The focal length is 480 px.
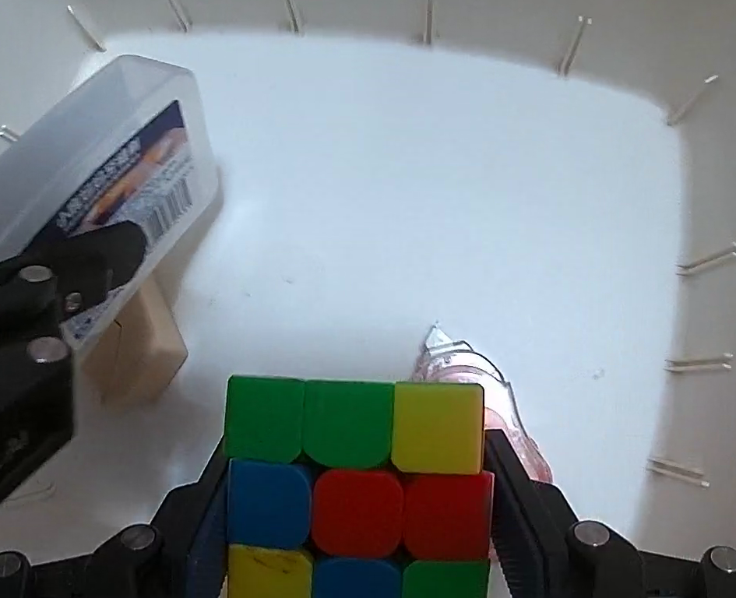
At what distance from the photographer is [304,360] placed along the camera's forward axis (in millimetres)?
158

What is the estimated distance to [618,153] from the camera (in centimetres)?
16.0

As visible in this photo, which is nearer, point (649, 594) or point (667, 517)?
point (649, 594)

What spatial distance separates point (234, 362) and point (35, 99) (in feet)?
0.515

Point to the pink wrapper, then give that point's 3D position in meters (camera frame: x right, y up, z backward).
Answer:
(459,367), at (0.028, -0.021, -0.146)

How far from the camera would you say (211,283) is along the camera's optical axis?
0.545 ft

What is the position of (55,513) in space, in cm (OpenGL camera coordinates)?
(-12.9, -8.7, -15.3)

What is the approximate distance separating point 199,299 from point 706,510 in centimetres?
18.4

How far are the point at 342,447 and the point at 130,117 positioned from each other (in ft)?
0.317

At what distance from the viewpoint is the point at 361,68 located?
176mm

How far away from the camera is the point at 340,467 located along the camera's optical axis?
0.091 meters

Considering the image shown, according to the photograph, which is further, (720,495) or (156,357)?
(156,357)

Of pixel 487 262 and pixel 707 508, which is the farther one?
pixel 487 262

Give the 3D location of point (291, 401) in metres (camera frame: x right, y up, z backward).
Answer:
(-0.015, -0.021, -0.094)

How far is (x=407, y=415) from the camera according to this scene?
0.302 ft

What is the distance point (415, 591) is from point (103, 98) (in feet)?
0.474

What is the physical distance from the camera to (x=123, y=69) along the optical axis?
116 millimetres

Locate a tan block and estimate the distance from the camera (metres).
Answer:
(139, 350), 0.142 metres

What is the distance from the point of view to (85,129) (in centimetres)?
10.5

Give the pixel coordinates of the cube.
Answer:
(357,499)
